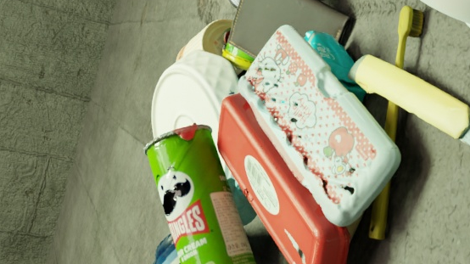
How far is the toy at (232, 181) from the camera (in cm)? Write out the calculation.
Endpoints: (230, 89), (257, 235)
Actual size ≈ 16.0 cm
Apparent size = sqrt((257 - 230)^2 + (235 - 89)^2) = 148 px
Focal length ≈ 780 px
Distance from the camera = focal length * actual size / apparent size = 780 * 16.0 / 148 = 84.3 cm
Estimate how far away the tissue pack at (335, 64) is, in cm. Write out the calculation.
Endpoints: (276, 51), (366, 92)
Actual size ≈ 9.6 cm
Apparent size = sqrt((366 - 276)^2 + (92 - 51)^2) = 99 px
Distance from the camera = focal length * actual size / apparent size = 780 * 9.6 / 99 = 75.6 cm
